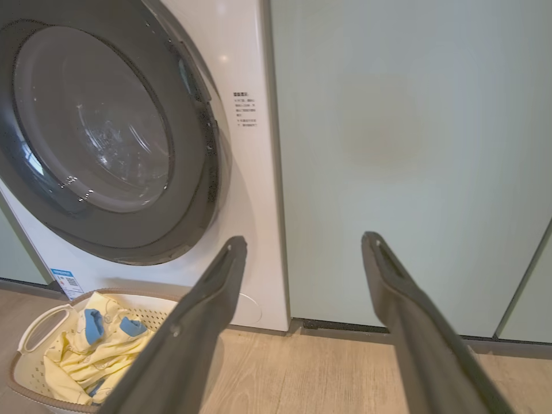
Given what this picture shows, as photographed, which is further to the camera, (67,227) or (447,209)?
(67,227)

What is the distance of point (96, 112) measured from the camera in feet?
1.643

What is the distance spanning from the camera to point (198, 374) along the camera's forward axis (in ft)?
0.226

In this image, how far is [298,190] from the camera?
450 mm

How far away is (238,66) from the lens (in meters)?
0.375

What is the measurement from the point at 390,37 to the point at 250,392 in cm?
64.8

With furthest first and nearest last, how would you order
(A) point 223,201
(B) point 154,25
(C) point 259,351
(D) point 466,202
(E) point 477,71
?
(C) point 259,351
(A) point 223,201
(D) point 466,202
(B) point 154,25
(E) point 477,71

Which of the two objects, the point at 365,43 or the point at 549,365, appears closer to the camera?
the point at 365,43

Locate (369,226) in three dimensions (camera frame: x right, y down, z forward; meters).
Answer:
(0.154, 0.033, 0.453)

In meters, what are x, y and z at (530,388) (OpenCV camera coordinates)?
(0.511, 0.368, 0.496)

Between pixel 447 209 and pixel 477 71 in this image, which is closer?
pixel 477 71

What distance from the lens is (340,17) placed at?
1.055ft

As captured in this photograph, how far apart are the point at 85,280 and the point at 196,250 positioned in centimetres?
35.1

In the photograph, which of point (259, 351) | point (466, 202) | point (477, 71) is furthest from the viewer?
point (259, 351)

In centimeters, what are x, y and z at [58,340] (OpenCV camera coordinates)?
(-42.1, 25.9, 57.2)

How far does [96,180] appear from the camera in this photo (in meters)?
0.588

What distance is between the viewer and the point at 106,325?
23.09 inches

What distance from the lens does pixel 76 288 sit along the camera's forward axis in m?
0.749

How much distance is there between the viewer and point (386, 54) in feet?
1.076

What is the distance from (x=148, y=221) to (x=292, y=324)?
0.385 metres

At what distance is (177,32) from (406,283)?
1.338ft

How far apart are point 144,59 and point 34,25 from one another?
0.626ft

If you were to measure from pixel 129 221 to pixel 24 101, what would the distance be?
0.269 m
